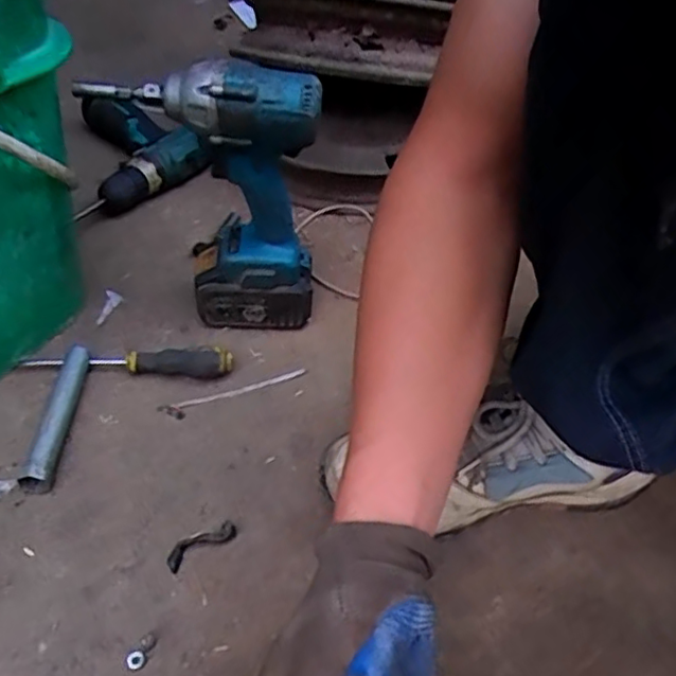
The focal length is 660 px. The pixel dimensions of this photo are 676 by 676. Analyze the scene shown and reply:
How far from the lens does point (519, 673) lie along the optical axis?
0.46 meters

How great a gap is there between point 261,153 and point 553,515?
0.38 metres

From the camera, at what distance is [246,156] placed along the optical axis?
53.6 centimetres

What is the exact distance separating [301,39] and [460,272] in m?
0.48

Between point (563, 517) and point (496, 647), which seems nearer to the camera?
point (496, 647)

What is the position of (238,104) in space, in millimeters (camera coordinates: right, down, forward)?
(-75, -176, 499)

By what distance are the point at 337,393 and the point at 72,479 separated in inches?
9.28

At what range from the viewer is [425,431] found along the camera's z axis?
1.053ft

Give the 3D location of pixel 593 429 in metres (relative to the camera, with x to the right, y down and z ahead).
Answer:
(0.149, 0.054, 0.387)

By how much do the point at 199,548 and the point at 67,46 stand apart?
38.2 centimetres

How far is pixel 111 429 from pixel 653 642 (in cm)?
45.6

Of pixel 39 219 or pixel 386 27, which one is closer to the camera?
pixel 39 219

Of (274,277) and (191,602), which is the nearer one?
(191,602)

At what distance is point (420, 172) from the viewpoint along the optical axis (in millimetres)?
357

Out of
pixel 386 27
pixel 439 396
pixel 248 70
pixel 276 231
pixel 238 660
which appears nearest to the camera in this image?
pixel 439 396

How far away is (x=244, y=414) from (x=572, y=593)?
11.93 inches

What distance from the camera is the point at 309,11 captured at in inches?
27.36

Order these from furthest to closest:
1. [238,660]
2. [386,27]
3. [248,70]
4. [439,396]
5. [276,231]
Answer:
1. [386,27]
2. [276,231]
3. [248,70]
4. [238,660]
5. [439,396]

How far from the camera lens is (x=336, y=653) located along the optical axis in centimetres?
25.2

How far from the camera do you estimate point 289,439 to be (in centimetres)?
57.2

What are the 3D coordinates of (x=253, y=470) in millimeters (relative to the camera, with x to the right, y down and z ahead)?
(-70, 110, 550)

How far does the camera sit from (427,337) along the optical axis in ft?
1.10

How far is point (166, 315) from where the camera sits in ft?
2.21
